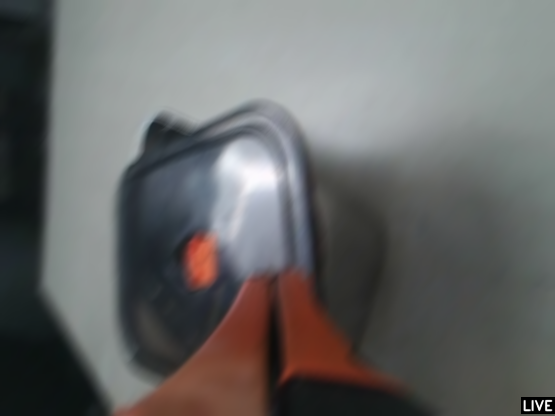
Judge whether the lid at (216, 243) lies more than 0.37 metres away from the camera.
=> No.
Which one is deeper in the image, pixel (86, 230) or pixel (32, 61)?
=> Pixel (32, 61).
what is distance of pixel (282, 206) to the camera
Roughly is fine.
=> 0.20 metres.
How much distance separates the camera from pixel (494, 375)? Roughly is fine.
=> 0.19 metres.
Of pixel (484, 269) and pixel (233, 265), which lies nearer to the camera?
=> Pixel (484, 269).
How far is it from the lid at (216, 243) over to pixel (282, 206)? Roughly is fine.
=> 0.06 metres.
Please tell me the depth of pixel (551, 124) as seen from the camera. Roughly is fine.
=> 0.18 metres.
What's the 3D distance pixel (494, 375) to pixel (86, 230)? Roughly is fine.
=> 0.63 metres.
